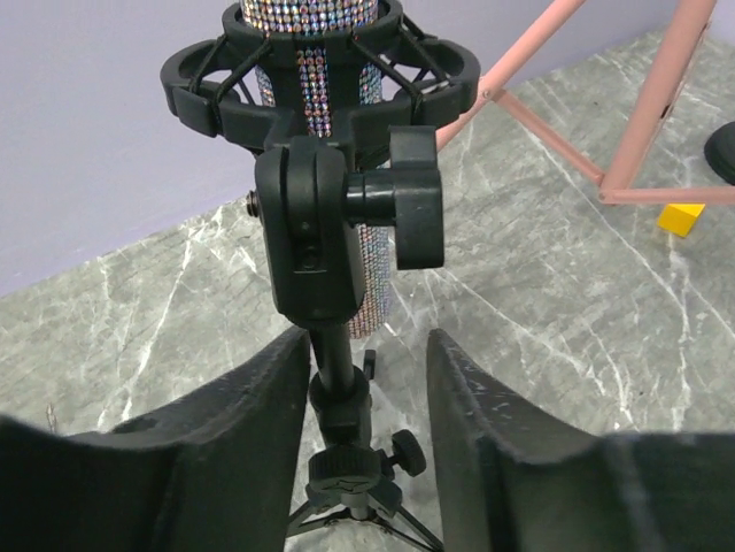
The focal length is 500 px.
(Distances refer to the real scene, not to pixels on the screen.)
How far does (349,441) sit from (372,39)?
0.385ft

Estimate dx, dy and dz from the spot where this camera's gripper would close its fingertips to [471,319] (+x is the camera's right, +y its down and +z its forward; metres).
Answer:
(0.077, 0.014, 0.216)

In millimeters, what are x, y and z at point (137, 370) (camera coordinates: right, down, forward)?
(-160, 66, 350)

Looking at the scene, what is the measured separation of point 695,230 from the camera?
41.1 cm

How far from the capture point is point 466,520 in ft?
0.21

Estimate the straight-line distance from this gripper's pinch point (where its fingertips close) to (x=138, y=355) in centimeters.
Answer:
26.8

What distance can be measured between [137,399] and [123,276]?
4.53 inches

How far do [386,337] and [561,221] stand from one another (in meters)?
0.19

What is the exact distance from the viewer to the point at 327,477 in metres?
0.15

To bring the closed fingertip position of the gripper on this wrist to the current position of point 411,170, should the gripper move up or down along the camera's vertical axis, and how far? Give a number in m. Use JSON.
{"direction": "up", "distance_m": 0.038}

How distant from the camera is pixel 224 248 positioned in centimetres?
42.0

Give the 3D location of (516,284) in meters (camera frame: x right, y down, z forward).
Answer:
(0.116, 0.007, 0.383)

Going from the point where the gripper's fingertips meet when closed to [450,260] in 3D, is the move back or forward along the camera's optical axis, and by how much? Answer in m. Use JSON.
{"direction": "forward", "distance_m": 0.253}

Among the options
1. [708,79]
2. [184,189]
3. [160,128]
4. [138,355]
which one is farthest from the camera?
[708,79]

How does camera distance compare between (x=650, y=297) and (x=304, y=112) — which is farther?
(x=650, y=297)

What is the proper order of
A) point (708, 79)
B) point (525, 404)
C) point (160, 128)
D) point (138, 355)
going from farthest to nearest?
point (708, 79) → point (160, 128) → point (138, 355) → point (525, 404)

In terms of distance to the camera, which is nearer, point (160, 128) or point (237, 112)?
point (237, 112)

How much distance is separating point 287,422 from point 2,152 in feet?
1.14

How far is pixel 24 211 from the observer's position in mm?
372

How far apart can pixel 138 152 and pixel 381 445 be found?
28.6 centimetres

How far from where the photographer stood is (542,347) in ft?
1.14

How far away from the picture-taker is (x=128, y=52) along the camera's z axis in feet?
1.13

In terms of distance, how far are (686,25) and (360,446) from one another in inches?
11.95

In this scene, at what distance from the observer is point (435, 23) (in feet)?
1.52

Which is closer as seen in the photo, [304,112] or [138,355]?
[304,112]

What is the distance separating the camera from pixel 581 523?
0.04 meters

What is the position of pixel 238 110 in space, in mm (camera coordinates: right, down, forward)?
(-33, -42, 127)
